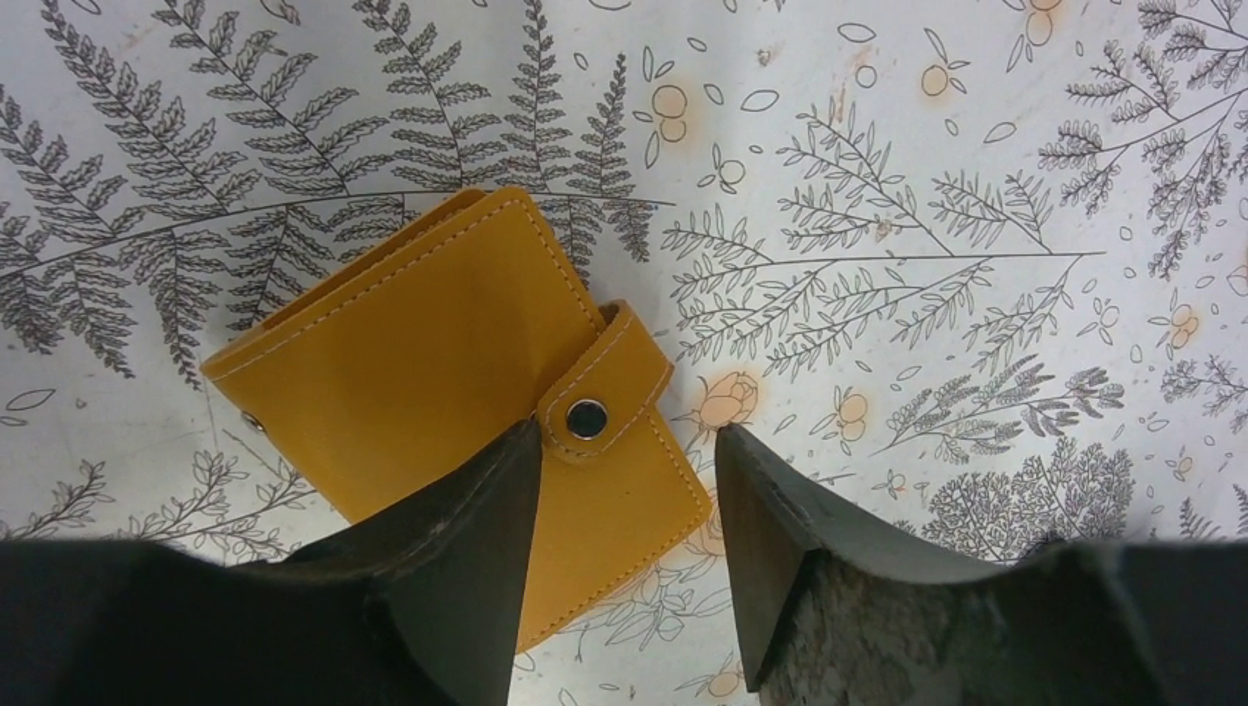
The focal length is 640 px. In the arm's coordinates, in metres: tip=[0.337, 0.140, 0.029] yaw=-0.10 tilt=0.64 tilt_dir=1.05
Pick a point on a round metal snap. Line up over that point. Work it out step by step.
Round metal snap: pixel (586, 412)
Where the gripper would land: (623, 434)
Gap right in the picture ≈ -0.010 m
Gap up in the picture ≈ 0.007 m
Picture right, in the arm's axes = (cos(yaw), sin(yaw)) = (cos(-0.10), sin(-0.10)) = (0.995, -0.100)
Picture up, in the arm's axes = (-sin(yaw), cos(yaw)) = (0.100, 0.995)
Move = gap right × picture right + gap up × picture up = -0.010 × (0.995, -0.100) + 0.007 × (0.100, 0.995) = (-0.009, 0.008) m
Target = tip + move = (0.337, 0.140) + (-0.009, 0.008) = (0.328, 0.148) m
Distance to move = √((-0.009)² + 0.008²) = 0.012 m
Lined up to begin with (within 0.02 m)? 0.012 < 0.02, so yes
